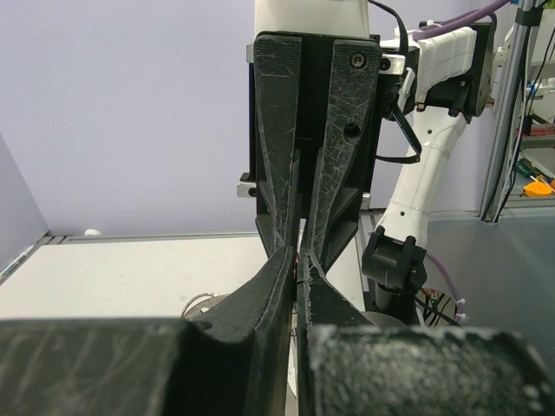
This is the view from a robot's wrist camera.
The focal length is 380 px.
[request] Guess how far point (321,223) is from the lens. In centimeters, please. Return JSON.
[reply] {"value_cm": 16.1}
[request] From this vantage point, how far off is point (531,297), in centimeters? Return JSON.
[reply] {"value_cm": 58.7}
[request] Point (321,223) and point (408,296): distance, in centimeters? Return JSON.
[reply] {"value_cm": 44.3}
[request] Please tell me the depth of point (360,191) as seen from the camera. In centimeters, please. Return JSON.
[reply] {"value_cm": 20.1}
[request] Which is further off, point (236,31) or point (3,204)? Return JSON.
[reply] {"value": "point (3,204)"}
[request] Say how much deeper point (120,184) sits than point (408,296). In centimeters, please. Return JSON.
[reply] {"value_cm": 33.7}
